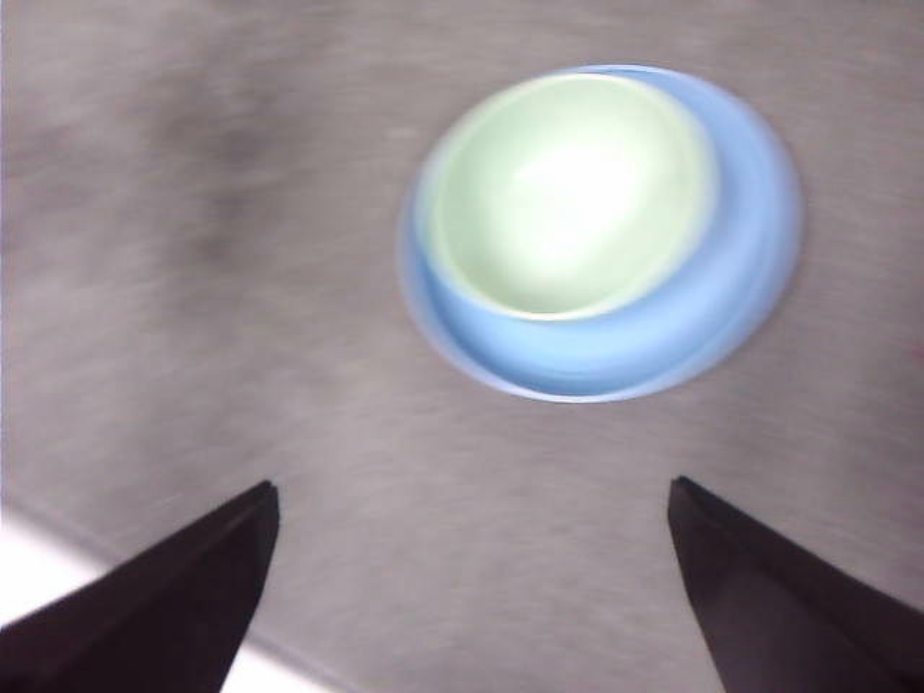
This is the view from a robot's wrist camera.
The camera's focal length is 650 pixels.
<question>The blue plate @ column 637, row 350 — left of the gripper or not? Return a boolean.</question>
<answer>false</answer>
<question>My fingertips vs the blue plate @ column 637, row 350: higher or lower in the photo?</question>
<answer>lower</answer>
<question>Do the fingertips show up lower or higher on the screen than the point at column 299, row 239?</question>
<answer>lower</answer>
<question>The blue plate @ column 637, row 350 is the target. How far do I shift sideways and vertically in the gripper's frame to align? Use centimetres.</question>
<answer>8.6 centimetres right / 5.5 centimetres down</answer>
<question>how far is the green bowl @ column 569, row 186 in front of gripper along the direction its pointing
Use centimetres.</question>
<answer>29.2 centimetres</answer>
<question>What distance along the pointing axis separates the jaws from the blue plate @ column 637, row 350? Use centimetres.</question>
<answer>21.4 centimetres</answer>
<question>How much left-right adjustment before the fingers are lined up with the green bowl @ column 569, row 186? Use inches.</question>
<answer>2.2 inches right</answer>
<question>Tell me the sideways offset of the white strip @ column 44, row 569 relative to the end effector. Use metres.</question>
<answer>0.250 metres left</answer>
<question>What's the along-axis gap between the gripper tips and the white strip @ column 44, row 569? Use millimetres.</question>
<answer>202 millimetres</answer>
